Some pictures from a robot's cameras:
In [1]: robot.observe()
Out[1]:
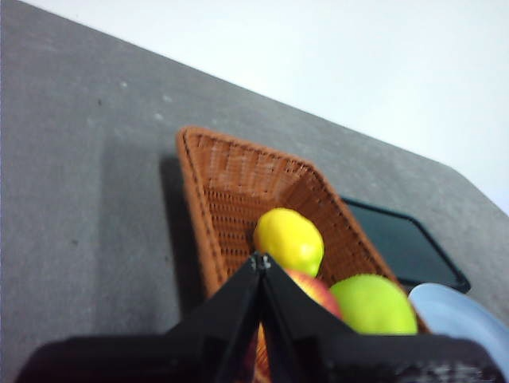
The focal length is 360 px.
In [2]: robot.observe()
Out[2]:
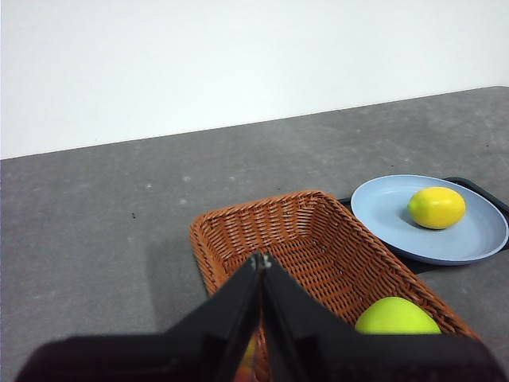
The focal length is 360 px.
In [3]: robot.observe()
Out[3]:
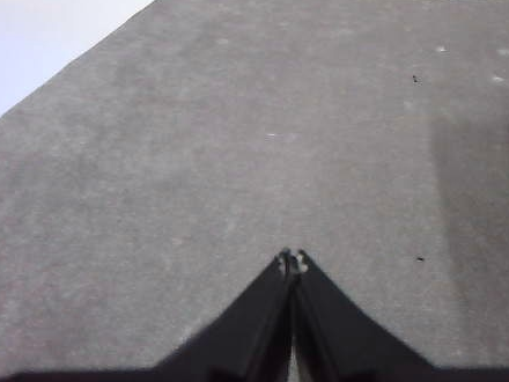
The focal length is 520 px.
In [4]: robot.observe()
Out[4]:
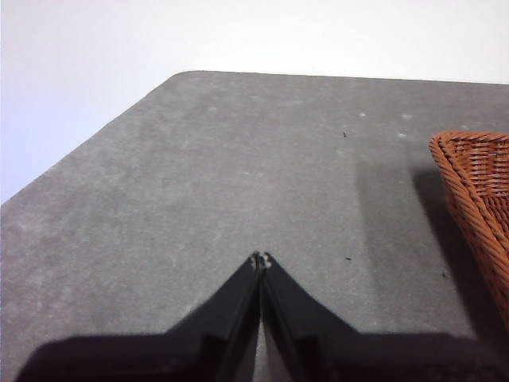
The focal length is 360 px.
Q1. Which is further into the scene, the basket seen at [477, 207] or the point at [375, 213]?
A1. The point at [375, 213]

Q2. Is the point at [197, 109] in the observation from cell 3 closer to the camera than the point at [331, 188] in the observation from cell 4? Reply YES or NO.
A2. NO

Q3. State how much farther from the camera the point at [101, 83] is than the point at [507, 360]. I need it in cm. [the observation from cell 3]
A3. About 26.1 cm

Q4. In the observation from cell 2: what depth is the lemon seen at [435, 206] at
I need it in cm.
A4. About 48.1 cm

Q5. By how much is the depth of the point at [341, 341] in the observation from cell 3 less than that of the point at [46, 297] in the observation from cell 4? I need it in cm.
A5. 18.3 cm

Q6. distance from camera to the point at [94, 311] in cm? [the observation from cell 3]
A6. About 28.2 cm

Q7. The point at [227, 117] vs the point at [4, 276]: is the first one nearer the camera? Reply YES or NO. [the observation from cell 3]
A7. NO

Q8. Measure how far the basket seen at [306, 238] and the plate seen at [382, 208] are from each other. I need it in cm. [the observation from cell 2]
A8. About 14.2 cm

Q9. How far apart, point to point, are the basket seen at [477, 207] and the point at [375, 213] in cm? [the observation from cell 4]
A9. About 10.9 cm

